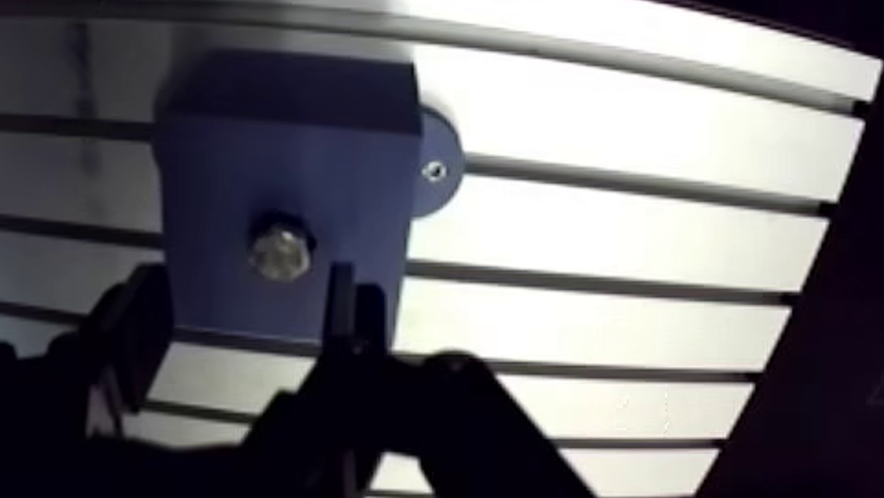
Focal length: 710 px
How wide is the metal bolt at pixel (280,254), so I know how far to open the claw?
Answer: That'd be about 2 centimetres.
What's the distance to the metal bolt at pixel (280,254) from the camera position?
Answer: The depth is 20 centimetres.
